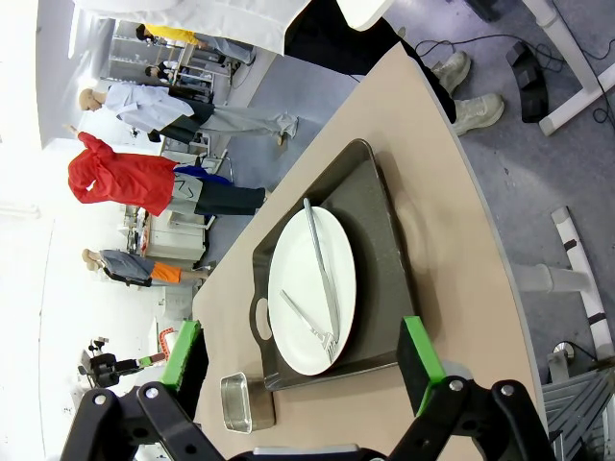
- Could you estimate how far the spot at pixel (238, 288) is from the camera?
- 33.6 inches
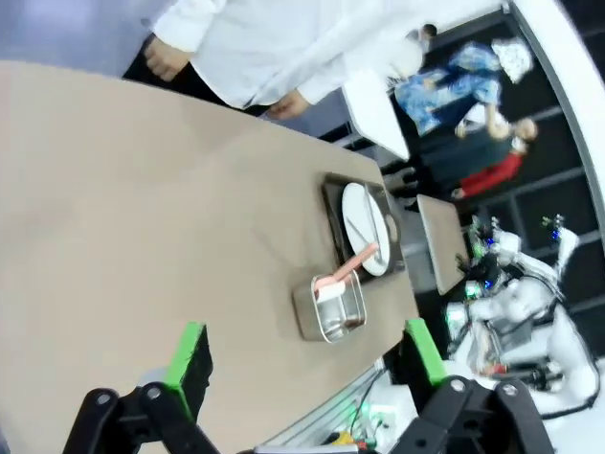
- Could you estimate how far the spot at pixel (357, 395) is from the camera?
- 38.6 inches
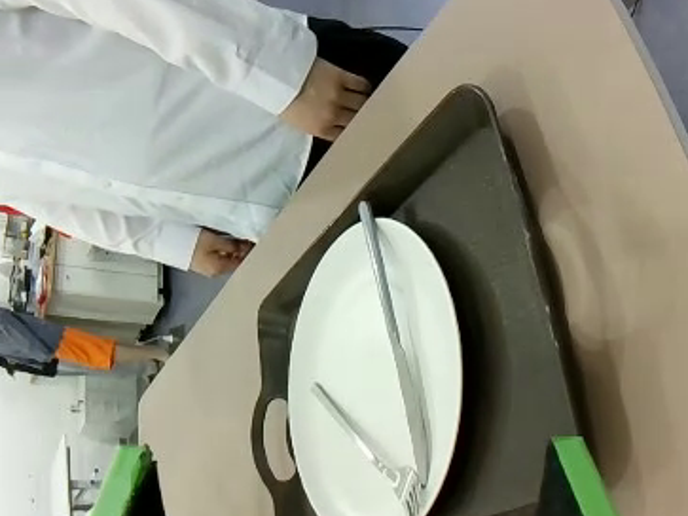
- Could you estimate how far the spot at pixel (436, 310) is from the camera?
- 18.3 inches
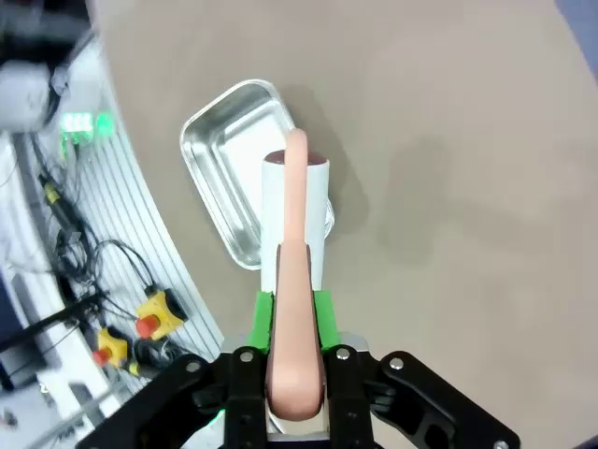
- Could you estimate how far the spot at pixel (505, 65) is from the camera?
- 11.4 inches
